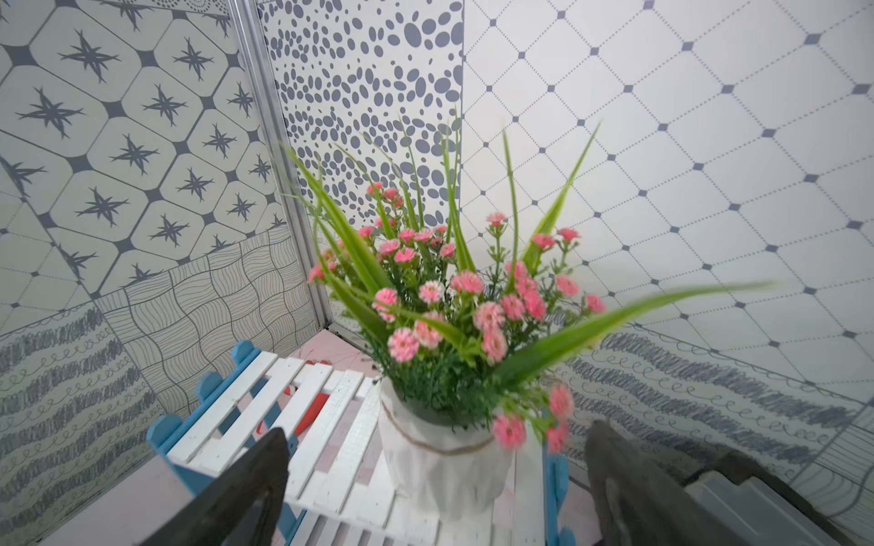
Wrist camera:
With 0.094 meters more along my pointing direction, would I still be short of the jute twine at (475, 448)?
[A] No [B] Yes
[A] No
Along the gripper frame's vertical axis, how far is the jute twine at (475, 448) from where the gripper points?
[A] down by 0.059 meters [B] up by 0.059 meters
[A] down by 0.059 meters
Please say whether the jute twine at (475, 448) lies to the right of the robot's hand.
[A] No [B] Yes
[B] Yes
